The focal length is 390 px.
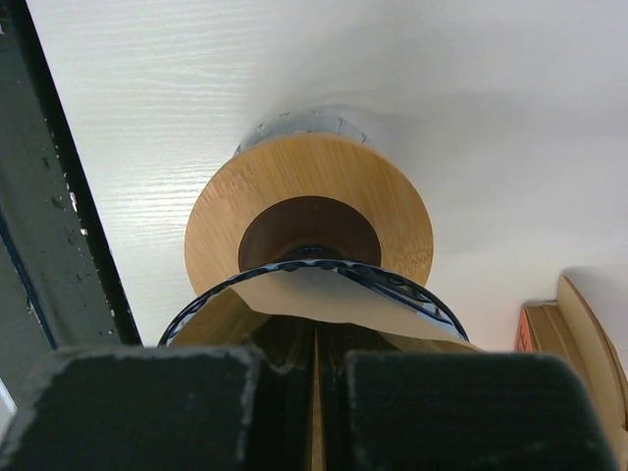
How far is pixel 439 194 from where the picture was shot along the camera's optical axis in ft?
0.960

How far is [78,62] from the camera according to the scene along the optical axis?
25.3 cm

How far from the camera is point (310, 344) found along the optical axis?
0.278 feet

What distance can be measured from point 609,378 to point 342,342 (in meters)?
0.282

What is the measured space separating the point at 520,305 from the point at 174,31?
341mm

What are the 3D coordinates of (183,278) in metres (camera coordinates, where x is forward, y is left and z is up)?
(0.322, 0.108, -0.036)

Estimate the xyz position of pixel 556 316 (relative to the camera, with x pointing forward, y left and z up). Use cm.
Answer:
(32.6, -20.3, -6.9)

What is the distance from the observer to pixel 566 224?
12.06 inches

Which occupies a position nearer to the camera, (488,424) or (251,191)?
(488,424)

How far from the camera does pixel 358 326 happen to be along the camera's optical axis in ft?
0.303

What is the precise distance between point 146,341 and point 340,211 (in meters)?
0.266

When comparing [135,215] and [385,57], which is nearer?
[385,57]

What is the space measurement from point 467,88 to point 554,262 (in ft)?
0.543

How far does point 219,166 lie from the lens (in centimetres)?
28.2

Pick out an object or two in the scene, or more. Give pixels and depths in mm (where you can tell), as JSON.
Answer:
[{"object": "wooden ring", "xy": [226, 216]}, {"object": "coffee filter", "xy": [324, 299], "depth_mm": 98}]

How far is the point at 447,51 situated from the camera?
252mm

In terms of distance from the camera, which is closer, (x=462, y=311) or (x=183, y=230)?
(x=183, y=230)

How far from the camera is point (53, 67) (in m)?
0.254
